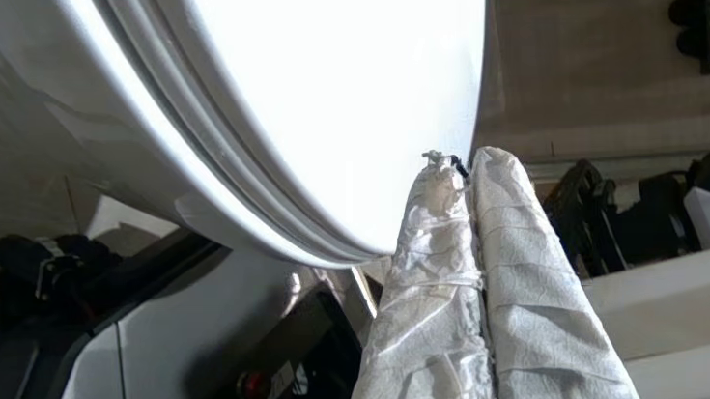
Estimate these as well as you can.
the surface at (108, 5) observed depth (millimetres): 215
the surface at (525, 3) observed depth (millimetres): 1633
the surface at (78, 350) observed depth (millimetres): 401
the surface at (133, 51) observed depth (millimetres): 224
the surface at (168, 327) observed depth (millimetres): 460
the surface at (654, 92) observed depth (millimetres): 1528
